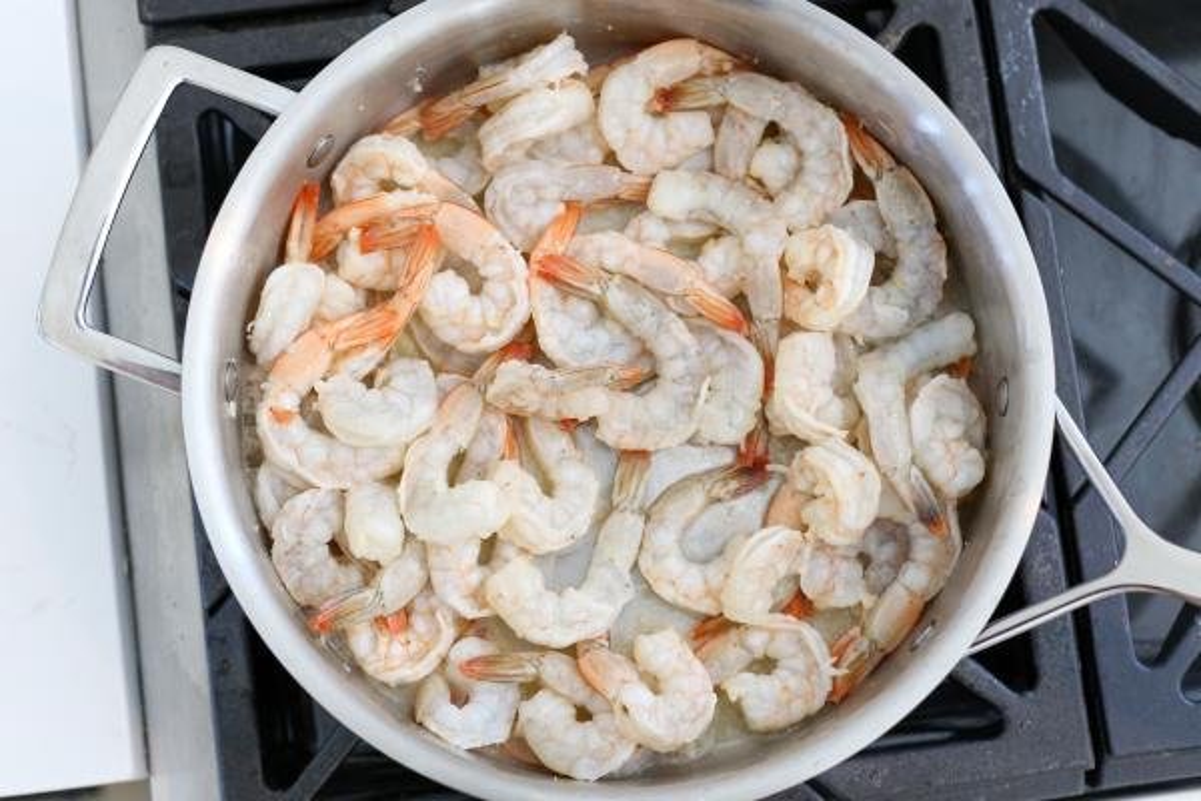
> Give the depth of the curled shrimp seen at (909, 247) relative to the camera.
90.5 centimeters
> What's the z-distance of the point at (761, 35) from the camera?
89.9 centimeters
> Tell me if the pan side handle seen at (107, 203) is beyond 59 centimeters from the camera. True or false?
true
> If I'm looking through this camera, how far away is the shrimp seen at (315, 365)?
87.3 centimeters
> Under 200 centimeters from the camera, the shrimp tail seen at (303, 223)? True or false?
true
